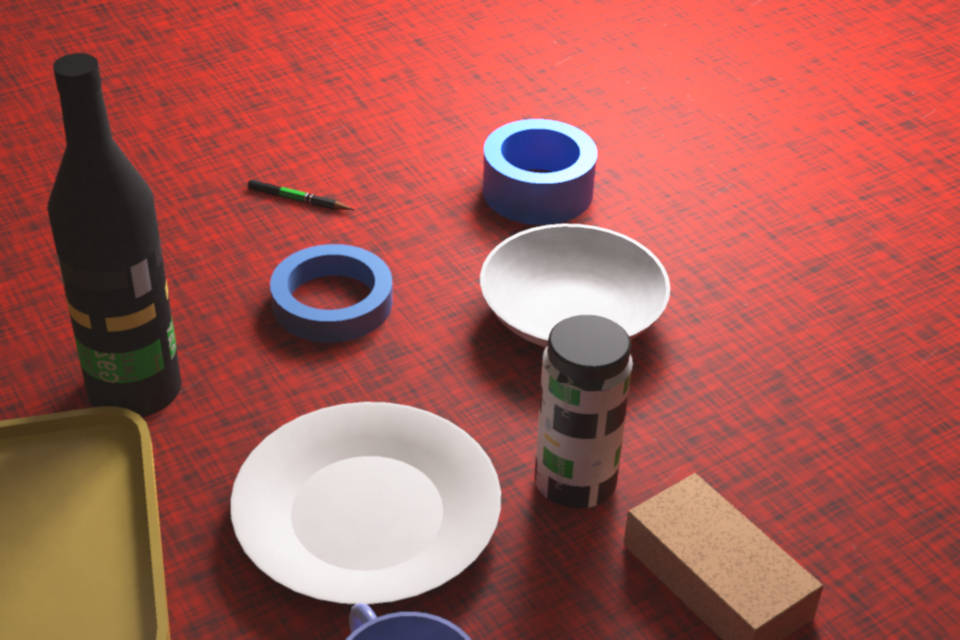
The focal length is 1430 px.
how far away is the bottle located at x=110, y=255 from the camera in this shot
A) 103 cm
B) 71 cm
A
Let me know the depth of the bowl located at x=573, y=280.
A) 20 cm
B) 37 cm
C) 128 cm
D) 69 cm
C
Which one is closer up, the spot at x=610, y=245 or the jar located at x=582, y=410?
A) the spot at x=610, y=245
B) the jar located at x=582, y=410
B
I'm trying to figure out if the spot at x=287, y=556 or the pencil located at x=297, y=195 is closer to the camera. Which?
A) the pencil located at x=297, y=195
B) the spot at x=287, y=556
B
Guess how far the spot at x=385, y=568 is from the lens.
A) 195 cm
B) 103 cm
B
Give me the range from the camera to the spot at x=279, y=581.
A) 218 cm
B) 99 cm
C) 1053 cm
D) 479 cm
B
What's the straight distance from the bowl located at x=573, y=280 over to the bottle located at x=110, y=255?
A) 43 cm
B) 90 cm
A
